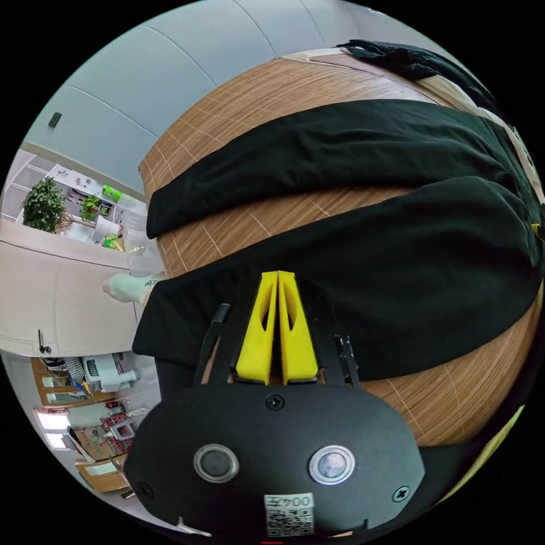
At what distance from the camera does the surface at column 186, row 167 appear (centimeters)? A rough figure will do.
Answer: The z-distance from the camera to the surface at column 186, row 167 is 34 centimeters.
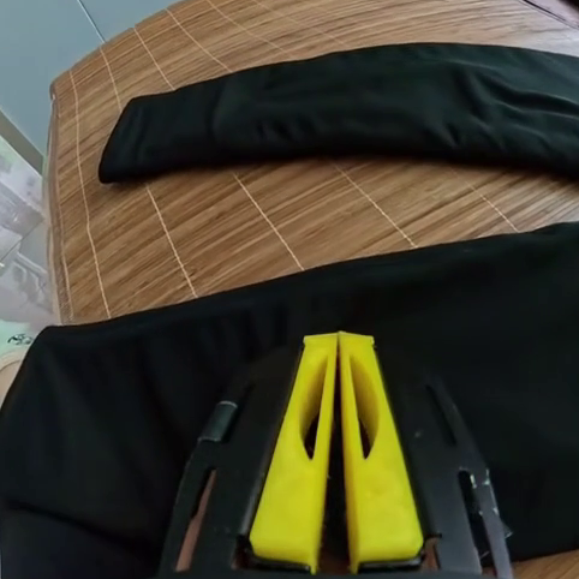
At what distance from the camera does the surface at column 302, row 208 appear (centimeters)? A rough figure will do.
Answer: The z-distance from the camera to the surface at column 302, row 208 is 29 centimeters.
